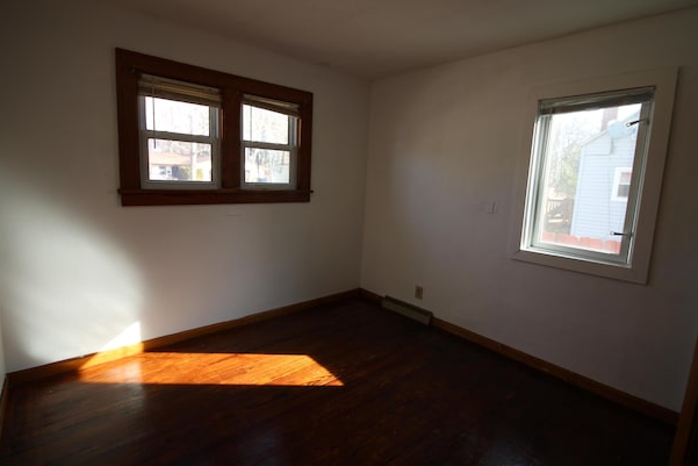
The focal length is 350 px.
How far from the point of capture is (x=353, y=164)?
3985 millimetres

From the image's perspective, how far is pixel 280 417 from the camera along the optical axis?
2.08 m

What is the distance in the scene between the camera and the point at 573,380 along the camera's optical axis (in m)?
2.59

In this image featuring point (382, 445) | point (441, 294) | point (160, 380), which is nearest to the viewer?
point (382, 445)

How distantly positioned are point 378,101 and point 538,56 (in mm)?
1682

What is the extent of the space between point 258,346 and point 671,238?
9.75ft

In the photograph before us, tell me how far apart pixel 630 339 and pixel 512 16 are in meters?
2.25

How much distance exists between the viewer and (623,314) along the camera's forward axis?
2364mm

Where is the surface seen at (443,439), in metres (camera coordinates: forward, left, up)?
(1.97, -0.52, -1.14)

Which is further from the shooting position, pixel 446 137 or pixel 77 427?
pixel 446 137

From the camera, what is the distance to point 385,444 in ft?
6.28

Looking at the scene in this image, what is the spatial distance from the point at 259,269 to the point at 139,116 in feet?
5.24

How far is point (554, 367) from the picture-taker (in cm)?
269

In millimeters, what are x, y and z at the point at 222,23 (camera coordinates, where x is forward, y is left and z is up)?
(2606, 937, 1549)

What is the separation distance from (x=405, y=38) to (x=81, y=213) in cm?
266

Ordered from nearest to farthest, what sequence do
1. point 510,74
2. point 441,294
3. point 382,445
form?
point 382,445 → point 510,74 → point 441,294

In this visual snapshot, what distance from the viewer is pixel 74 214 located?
238 centimetres

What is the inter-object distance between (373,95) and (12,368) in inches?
150

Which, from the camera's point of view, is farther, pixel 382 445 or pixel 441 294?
pixel 441 294

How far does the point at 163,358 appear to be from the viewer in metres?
2.69

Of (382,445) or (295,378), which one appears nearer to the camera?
(382,445)

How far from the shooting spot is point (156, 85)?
258 centimetres

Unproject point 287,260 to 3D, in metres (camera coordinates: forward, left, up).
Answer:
(3.60, 0.62, -0.28)
